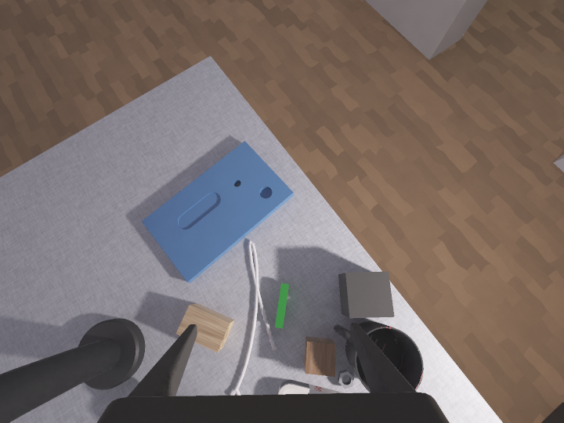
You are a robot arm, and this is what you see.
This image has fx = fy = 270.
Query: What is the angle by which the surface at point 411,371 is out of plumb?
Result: 1°
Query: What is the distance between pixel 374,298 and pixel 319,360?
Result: 10.8 centimetres
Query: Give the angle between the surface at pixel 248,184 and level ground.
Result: 0°
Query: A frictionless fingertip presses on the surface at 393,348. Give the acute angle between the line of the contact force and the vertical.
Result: 0°
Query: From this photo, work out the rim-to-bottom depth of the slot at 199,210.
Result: 0.3 centimetres
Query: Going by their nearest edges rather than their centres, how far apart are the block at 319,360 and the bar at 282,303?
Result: 3.5 centimetres
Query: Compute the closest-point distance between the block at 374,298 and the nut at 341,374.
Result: 7.4 centimetres
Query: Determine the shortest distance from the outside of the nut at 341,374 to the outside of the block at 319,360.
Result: 1.2 centimetres
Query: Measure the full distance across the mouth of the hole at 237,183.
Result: 1.2 centimetres
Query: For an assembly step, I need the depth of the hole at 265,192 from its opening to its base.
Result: 1.0 centimetres
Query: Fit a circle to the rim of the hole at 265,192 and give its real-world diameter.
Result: 2.1 centimetres
